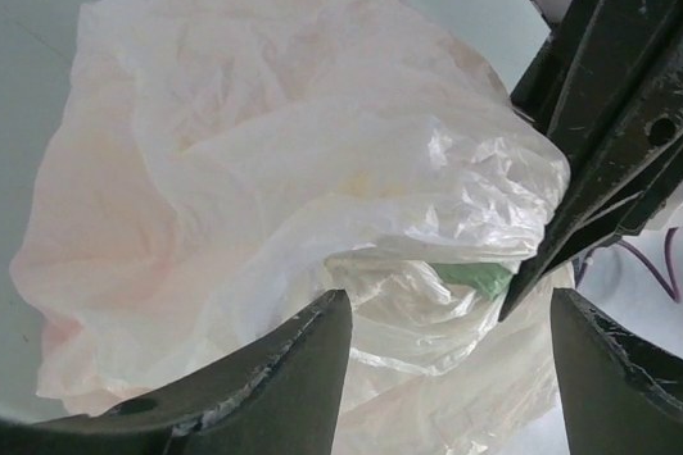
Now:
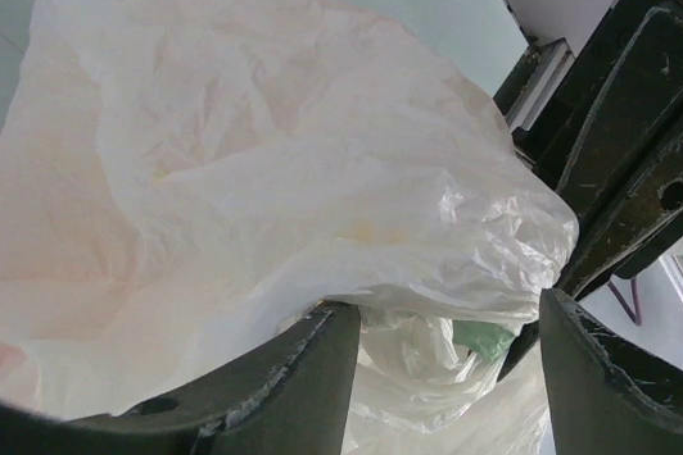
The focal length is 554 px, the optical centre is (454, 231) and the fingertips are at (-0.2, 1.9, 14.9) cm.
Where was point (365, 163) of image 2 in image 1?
[361, 117]
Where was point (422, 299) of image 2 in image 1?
[417, 244]
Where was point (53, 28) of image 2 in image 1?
[94, 35]
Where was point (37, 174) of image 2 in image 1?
[87, 166]
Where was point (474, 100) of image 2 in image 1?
[468, 60]
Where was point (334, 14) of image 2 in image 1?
out of view
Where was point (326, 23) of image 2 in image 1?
[329, 2]
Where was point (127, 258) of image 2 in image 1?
[167, 236]
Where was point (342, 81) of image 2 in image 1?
[346, 56]
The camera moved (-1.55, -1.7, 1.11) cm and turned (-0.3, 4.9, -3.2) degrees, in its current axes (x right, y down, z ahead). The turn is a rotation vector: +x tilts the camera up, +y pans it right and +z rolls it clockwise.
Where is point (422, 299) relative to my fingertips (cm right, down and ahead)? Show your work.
In image 1: (417, 244)
Lens distortion: small
Corrected for the turn = (417, 244) rotated by (0.3, -4.9, 3.2) degrees = (368, 238)
Shift in y = 238 - 299 = -61 px
Pixels from centre = 238 - 231 = 7 px
Depth = (focal length × move down - pixels from centre × move ahead) / shift = (554 × (-1.7) - 7 × 1.11) / (-61) = (-941.8 - 7.77) / (-61) = -949.57 / (-61) = 15.6 cm
Right of the camera = (x - centre x) × depth / focal length = (422 - 454) × 15.6 / 554 = -0.9 cm
Down from the camera = (y - centre y) × depth / focal length = (299 - 231) × 15.6 / 554 = 1.9 cm
From the fingertips = (right, down, depth) - fingertips = (-0.9, 1.9, 15.6) - (-0.2, 1.9, 14.9) = (-0.7, 0.0, 0.7) cm
If I closed now, would that point be between the fingertips? yes
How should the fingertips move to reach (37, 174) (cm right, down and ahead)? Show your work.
In image 1: (87, 166)
Lens distortion: small
Corrected for the turn = (87, 166) rotated by (0.3, -4.9, 3.2) degrees = (19, 136)
Shift in y = 136 - 174 = -38 px
Pixels from centre = 136 - 231 = -95 px
Depth = (focal length × move down - pixels from centre × move ahead) / shift = (554 × (-1.7) - (-95) × 1.11) / (-38) = (-941.8 - (-105.45)) / (-38) = -836.35 / (-38) = 22.0 cm
Right of the camera ≈ -16.8 cm
Down from the camera ≈ -2.3 cm
From the fingertips = (right, down, depth) - fingertips = (-16.8, -2.3, 22.0) - (-0.2, 1.9, 14.9) = (-16.6, -4.2, 7.1) cm
If I closed now, would that point be between the fingertips? no
